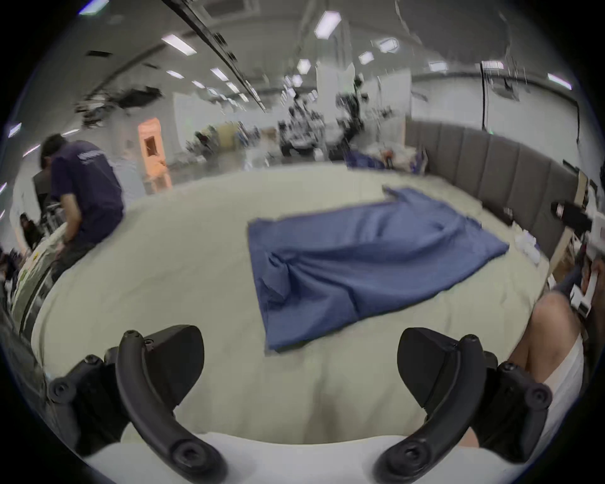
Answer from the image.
The depth of point (233, 231) is 39.7 cm.
Checking point (237, 213) against point (210, 161), the farther from the camera turns out to be point (210, 161).
Of point (371, 294) and point (176, 238), nearest the camera position is point (371, 294).
A straight line from point (237, 213) to point (176, 238) would be 18.2 cm long.
Along the camera's viewing axis, point (368, 130) is 317.8 cm out.
Going straight from point (371, 294) to point (233, 231) covers 32.3 cm.
Straight-line distance, point (368, 130) to point (210, 161): 440.7 cm.
Along the camera's viewing axis, point (285, 354) is 17.7 cm out.
